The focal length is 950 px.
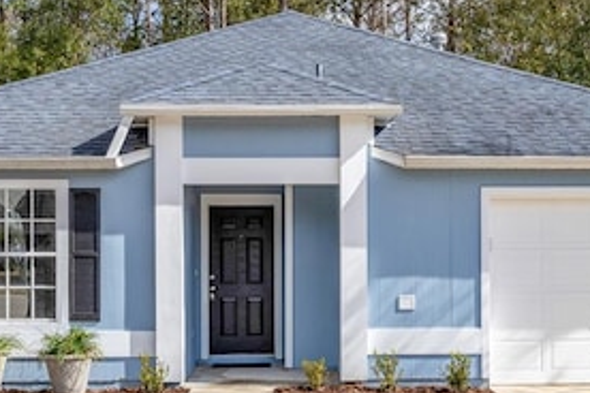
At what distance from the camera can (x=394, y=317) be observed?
34.2ft

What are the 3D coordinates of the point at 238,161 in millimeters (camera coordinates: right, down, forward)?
(-620, -378, 10348)

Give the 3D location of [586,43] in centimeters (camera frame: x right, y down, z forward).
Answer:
(697, -363, 2305)

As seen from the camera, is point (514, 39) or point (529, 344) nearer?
point (529, 344)

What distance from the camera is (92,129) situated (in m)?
11.2

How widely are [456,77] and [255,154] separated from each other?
3946 mm

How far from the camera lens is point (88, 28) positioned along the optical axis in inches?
1023

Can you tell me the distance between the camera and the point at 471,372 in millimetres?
10379

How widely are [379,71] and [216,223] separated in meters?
3.08

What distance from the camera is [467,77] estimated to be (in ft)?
42.8

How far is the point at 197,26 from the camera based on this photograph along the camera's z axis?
26792mm

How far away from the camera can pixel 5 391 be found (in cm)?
1015

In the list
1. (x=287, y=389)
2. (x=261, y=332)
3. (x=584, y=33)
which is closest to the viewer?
(x=287, y=389)

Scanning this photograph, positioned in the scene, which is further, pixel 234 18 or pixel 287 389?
pixel 234 18

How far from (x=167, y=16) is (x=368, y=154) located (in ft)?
57.6

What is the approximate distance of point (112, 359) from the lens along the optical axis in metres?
10.3

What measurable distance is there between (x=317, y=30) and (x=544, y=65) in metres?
11.8

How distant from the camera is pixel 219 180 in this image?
34.0 ft

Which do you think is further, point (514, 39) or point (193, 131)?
point (514, 39)

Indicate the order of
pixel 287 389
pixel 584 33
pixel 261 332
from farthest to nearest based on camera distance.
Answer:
pixel 584 33 → pixel 261 332 → pixel 287 389

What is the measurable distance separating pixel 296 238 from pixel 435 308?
2.15 meters

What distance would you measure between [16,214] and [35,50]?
51.2ft

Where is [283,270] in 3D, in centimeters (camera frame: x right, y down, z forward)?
(-15, 95, 1206)
